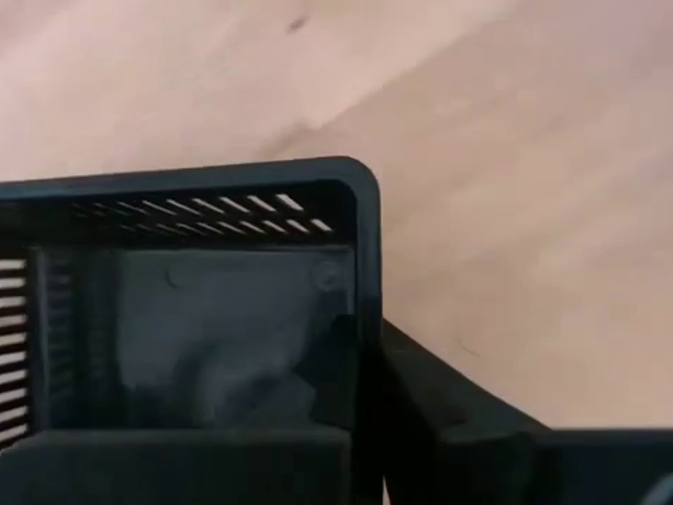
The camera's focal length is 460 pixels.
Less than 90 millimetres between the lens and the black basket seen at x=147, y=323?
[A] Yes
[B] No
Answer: [B] No
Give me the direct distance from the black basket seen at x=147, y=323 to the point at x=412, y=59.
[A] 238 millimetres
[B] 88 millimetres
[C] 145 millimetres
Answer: [C] 145 millimetres
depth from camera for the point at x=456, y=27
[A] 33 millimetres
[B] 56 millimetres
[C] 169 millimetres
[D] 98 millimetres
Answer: [C] 169 millimetres
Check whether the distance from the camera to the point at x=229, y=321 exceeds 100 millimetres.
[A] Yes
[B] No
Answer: [A] Yes
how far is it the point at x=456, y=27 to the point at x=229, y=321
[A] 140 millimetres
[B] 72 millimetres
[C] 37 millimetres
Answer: [A] 140 millimetres
